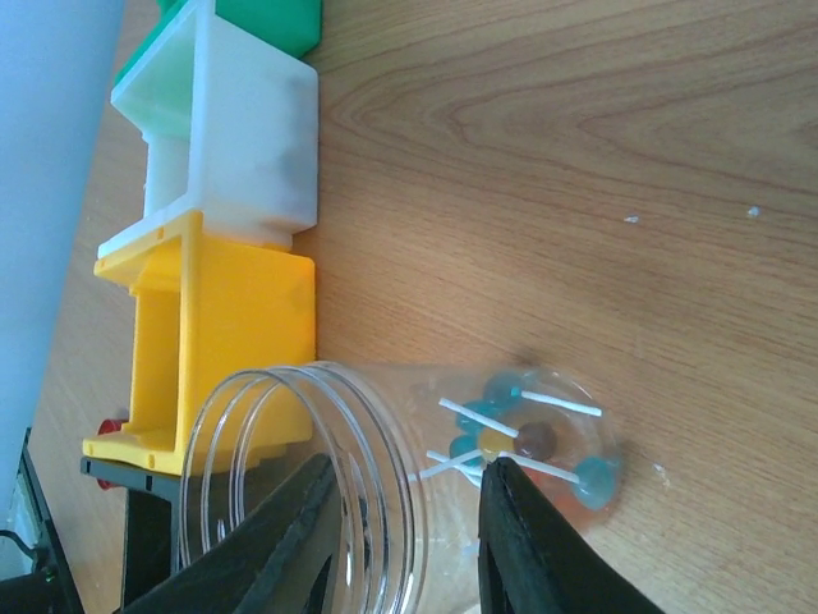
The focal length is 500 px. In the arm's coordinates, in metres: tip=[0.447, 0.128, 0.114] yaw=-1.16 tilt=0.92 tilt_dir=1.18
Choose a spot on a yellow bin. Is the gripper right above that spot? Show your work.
Yellow bin: at (225, 306)
Where the gripper would land: (616, 443)
Error right in the picture ≈ -0.157 m
Error up in the picture ≈ 0.055 m
Picture right, in the arm's axes = (cos(yaw), sin(yaw)) = (cos(-1.16), sin(-1.16)) = (0.399, -0.917)
Picture up, in the arm's axes = (-sin(yaw), cos(yaw)) = (0.917, 0.399)
Move = error right * picture right + error up * picture up = -0.157 * (0.399, -0.917) + 0.055 * (0.917, 0.399) = (-0.012, 0.166) m
Target = tip + move = (0.447, 0.128) + (-0.012, 0.166) = (0.435, 0.294) m
Distance to move = sqrt((-0.012)^2 + 0.166^2) = 0.166 m
Lined up (within 0.02 m)? 0.166 >= 0.02, so no
